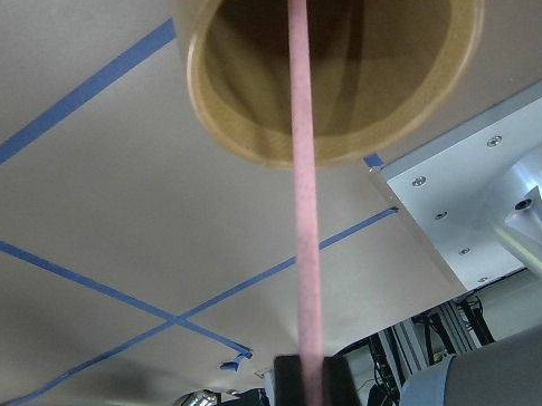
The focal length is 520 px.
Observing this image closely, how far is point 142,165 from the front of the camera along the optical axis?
0.333m

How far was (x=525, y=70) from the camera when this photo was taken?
34.1cm

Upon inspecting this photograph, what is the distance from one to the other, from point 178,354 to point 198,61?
48.1cm

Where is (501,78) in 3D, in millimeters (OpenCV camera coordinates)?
(152, -82, 342)

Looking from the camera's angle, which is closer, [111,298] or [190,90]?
[190,90]

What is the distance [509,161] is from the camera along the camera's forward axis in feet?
1.313

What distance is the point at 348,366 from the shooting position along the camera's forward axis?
0.488 ft

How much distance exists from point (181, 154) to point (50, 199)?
9.1 cm

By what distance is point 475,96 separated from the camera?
0.350 meters

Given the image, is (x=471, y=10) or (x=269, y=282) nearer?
(x=471, y=10)

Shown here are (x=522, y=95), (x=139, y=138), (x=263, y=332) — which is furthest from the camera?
(x=263, y=332)

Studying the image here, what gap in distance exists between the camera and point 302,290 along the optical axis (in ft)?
0.519

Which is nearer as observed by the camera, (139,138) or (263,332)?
(139,138)

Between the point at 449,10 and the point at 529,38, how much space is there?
0.662 feet

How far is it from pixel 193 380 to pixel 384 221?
0.333 meters

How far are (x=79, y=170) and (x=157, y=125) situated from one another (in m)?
0.059

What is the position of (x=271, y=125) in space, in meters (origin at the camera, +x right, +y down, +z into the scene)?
(0.000, -0.029, 0.192)

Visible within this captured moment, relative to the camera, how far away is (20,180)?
0.320m

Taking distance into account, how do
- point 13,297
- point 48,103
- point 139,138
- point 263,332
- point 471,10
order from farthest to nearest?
point 263,332, point 13,297, point 139,138, point 48,103, point 471,10

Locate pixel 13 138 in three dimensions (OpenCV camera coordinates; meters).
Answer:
(-0.146, -0.036, 0.295)

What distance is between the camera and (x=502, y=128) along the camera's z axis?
36.8 cm

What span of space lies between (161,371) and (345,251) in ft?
0.884

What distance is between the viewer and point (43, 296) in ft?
1.389
